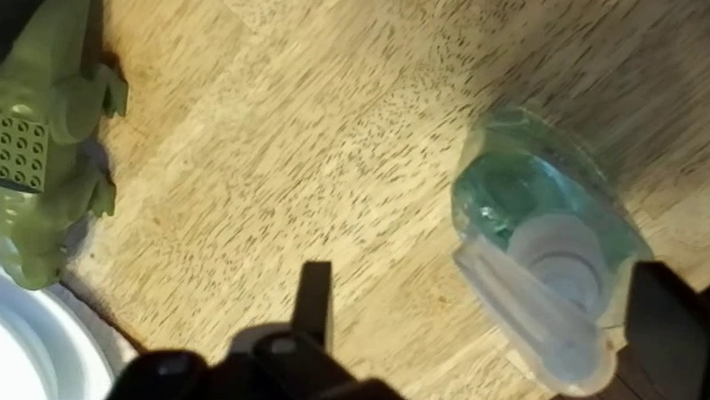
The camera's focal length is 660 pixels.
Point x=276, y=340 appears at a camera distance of 12 cm.
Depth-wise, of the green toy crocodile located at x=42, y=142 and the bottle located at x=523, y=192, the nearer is the bottle.
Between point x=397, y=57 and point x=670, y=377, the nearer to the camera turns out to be point x=670, y=377.
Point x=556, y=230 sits 18 cm from the camera.
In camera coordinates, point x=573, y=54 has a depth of 29 cm.
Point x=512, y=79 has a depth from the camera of 30 cm.
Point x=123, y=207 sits 35 cm from the camera.
